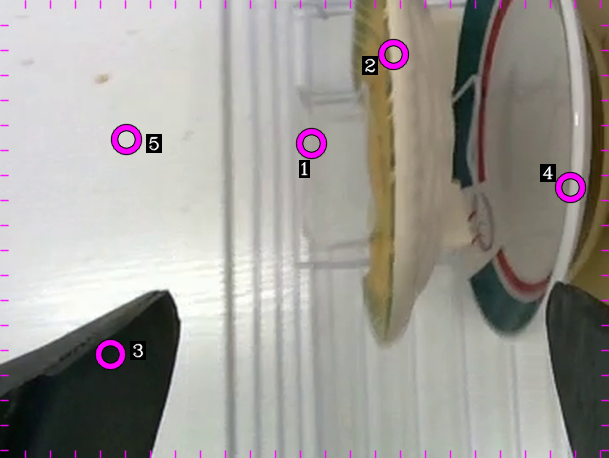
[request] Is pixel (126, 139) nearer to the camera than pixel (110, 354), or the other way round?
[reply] Pixel (110, 354).
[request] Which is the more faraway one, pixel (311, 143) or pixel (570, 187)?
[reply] Pixel (311, 143).
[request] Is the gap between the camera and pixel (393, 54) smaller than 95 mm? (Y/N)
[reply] N.
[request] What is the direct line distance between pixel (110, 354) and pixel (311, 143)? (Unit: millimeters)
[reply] 350 mm.
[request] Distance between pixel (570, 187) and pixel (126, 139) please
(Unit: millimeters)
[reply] 329 mm.
